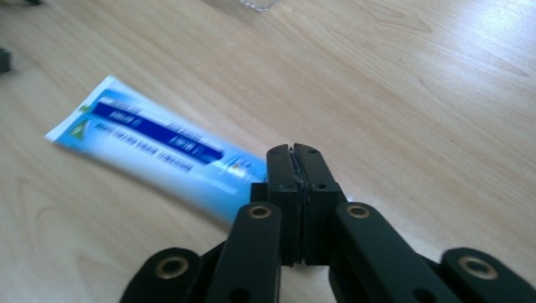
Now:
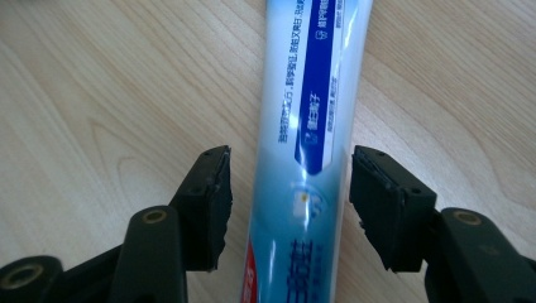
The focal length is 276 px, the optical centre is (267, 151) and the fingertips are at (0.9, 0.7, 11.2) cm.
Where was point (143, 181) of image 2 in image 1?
[60, 229]
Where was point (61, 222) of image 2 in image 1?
out of view
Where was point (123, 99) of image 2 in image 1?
[54, 159]
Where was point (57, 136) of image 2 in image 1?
out of view
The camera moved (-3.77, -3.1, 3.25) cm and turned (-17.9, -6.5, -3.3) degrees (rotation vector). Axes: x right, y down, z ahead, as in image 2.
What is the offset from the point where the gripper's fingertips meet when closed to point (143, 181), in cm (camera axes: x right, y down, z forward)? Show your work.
In image 1: (60, 229)
Lens distortion: small
Without the rotation = (60, 229) rotated by (17.9, 6.5, 3.3) degrees = (109, 129)
Shift in y = 129 - 181 = -52 px
Pixels from centre = 129 - 151 = -22 px
Depth = (focal length × move down - pixels from centre × move ahead) / shift = (276 × (-3.1) - (-22) × 3.25) / (-52) = (-855.6 - (-71.5)) / (-52) = -784.1 / (-52) = 15.1 cm
Right of the camera = (x - centre x) × depth / focal length = (143 - 267) × 15.1 / 276 = -6.8 cm
Down from the camera = (y - centre y) × depth / focal length = (181 - 151) × 15.1 / 276 = 1.6 cm
From the fingertips = (right, down, depth) - fingertips = (-6.8, 1.6, 15.1) - (0.9, 0.7, 11.2) = (-7.7, 0.9, 3.9) cm
If I closed now, would that point be between the fingertips? no
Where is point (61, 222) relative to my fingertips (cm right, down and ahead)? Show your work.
In image 1: out of view, so can't triangulate
Depth ≈ 15.2 cm
Right of the camera ≈ -11.5 cm
Down from the camera ≈ 4.0 cm
From the fingertips = (right, down, depth) - fingertips = (-11.5, 4.0, 15.2) - (0.9, 0.7, 11.2) = (-12.4, 3.3, 4.0) cm
If I closed now, would that point be between the fingertips? no
